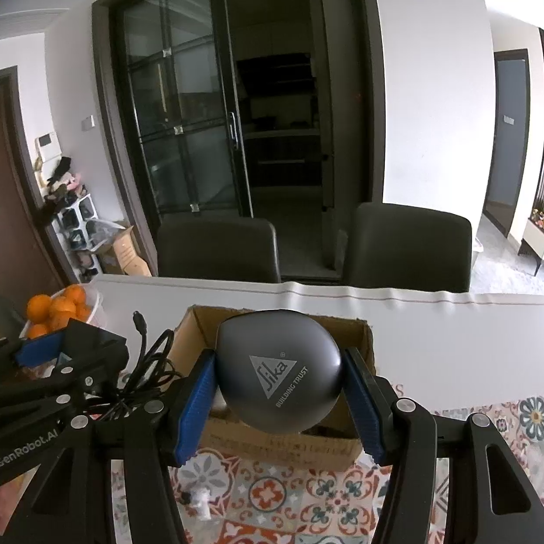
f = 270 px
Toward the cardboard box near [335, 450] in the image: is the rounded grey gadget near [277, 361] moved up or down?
Down.

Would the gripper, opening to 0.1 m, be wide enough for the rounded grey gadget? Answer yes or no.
Yes.

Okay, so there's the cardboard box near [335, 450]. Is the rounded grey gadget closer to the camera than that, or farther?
Closer.

